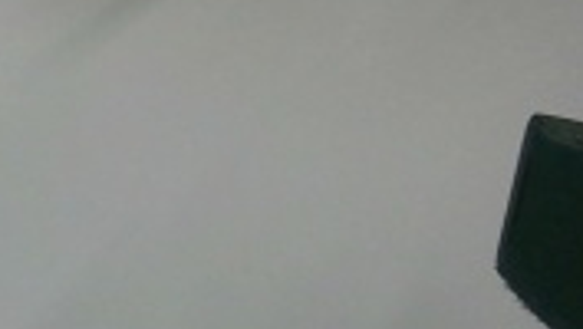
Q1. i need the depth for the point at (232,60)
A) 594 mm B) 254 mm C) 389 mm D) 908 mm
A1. B

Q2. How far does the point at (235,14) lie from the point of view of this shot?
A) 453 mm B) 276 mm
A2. B

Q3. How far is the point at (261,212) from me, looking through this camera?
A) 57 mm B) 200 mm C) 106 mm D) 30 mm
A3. B

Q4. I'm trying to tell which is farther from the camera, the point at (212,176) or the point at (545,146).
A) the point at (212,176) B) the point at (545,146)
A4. A

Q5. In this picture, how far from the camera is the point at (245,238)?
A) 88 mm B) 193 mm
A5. B

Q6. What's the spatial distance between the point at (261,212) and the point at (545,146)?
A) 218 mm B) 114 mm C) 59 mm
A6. B

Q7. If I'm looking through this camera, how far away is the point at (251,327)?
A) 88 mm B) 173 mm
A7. B

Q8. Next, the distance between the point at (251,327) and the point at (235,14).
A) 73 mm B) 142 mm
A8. B

